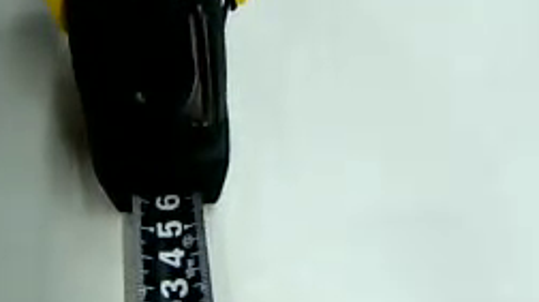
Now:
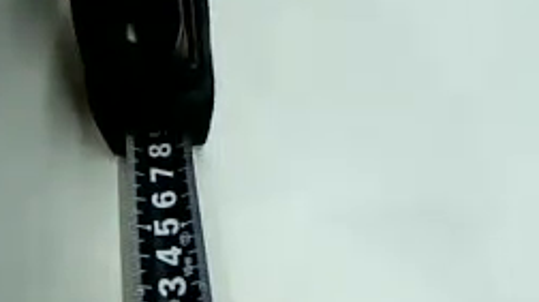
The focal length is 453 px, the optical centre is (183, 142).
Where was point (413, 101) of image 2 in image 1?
[431, 142]
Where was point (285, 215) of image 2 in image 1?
[298, 269]
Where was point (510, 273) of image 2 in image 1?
out of view
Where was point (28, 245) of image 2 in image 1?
[28, 297]
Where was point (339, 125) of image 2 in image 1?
[354, 169]
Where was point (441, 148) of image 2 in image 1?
[460, 193]
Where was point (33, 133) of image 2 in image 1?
[32, 175]
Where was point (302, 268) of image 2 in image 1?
out of view
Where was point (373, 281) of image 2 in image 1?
out of view
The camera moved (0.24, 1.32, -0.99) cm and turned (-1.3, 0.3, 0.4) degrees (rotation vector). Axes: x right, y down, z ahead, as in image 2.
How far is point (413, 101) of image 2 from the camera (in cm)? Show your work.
Match in image 1: (431, 142)
Lens distortion: too large to triangulate
Depth ≈ 18.1 cm
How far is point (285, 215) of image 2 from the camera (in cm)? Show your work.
Match in image 1: (298, 269)
Lens distortion: too large to triangulate
Depth ≈ 15.4 cm
